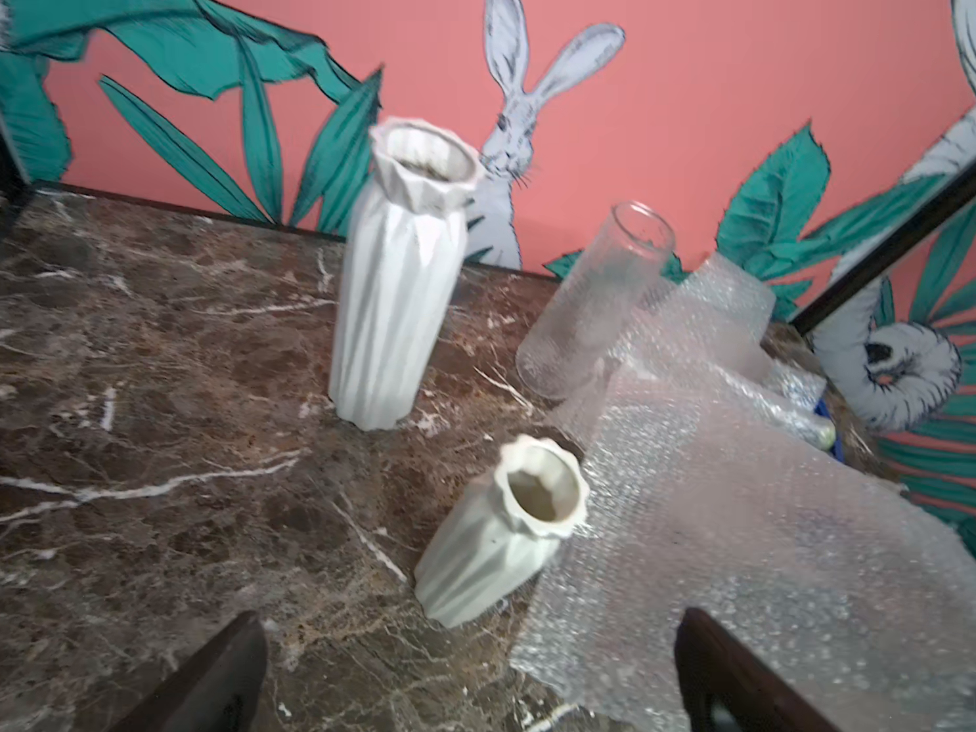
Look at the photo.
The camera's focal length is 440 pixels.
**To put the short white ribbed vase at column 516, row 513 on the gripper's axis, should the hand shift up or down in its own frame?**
Down

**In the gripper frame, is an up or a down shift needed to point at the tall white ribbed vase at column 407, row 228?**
Up

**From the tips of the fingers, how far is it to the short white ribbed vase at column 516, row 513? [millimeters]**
117 millimeters

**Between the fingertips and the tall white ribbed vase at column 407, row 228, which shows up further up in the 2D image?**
The tall white ribbed vase at column 407, row 228

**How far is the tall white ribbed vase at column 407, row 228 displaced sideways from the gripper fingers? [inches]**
1.4 inches to the left

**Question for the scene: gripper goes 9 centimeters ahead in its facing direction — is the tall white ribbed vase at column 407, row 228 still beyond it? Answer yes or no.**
Yes

